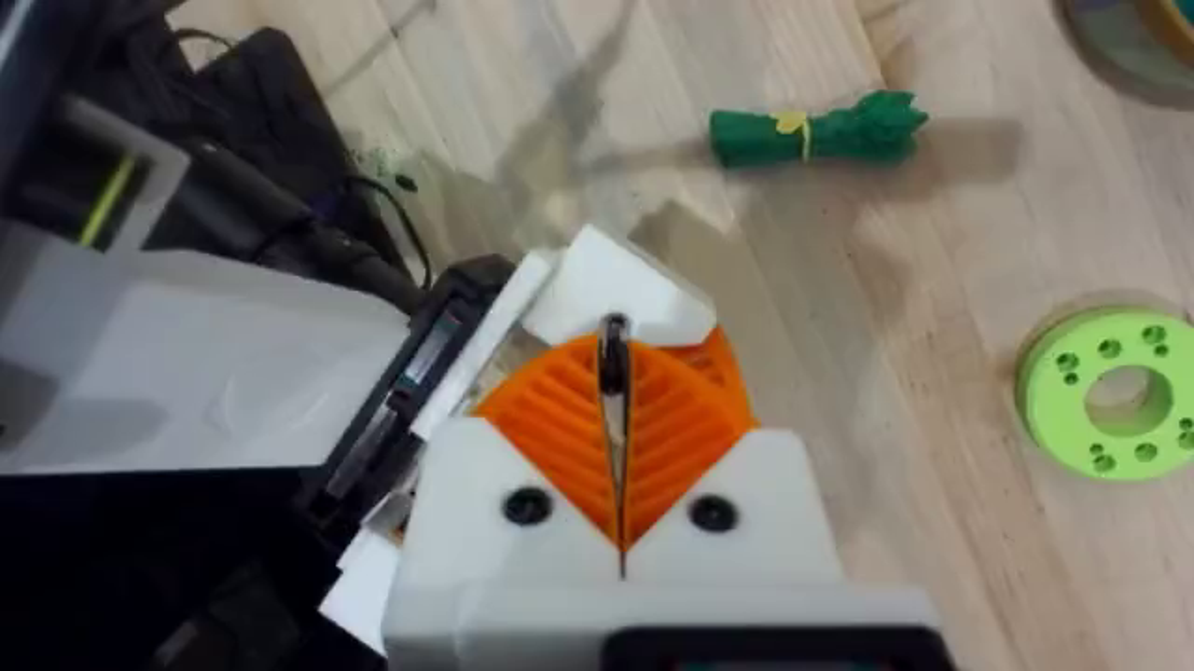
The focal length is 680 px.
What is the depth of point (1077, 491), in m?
0.369
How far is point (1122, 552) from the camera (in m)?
0.371
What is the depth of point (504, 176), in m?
0.395
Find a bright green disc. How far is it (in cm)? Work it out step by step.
Location: (1125, 440)
Edges: (1105, 308), (1105, 478)
Size in the image = 478 − 308 = 170 px
Real size ≈ 8.7 cm
Depth = focal length × real size ÷ size in the image = 680 × 8.7 ÷ 170 = 34.8 cm
